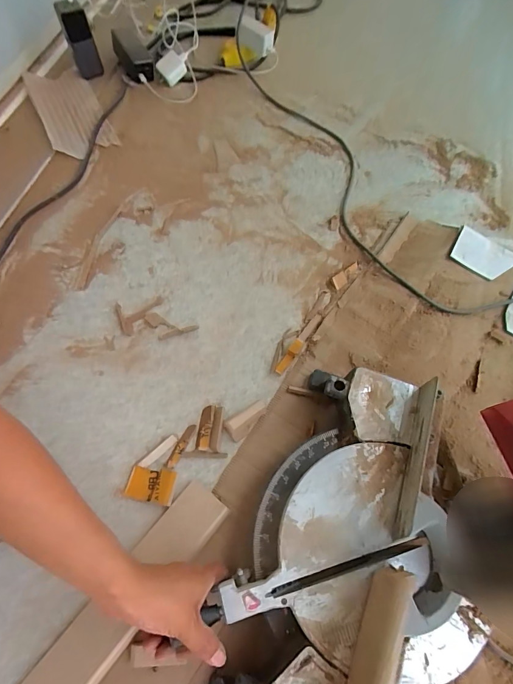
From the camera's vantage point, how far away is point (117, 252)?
70.1cm

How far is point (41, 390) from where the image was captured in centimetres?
57.5

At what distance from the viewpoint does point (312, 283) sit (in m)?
0.678

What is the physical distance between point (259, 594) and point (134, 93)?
104.8cm

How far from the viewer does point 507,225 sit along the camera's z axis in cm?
73.3

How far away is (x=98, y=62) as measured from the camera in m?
0.896

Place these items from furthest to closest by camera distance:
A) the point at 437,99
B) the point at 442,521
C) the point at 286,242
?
the point at 437,99 > the point at 286,242 > the point at 442,521

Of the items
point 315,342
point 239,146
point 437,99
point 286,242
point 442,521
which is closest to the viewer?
point 442,521

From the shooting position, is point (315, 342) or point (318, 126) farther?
point (318, 126)

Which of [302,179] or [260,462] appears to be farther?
[302,179]

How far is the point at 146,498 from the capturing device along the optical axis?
505mm

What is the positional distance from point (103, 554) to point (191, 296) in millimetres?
442

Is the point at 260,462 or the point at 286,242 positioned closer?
the point at 260,462

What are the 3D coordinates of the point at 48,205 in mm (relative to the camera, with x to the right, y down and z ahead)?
(-413, -267, 737)

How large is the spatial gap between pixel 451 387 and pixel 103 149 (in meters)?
0.847

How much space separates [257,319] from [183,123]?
1.728 feet

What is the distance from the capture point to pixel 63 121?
848 millimetres

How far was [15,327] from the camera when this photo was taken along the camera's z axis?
0.616m

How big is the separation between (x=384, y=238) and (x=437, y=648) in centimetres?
63.3

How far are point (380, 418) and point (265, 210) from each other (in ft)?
1.581

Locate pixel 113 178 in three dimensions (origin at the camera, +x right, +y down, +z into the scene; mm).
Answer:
(-295, -335, 774)

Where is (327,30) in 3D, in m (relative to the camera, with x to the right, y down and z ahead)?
(0.160, -0.704, 0.875)

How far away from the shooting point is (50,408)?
0.562m
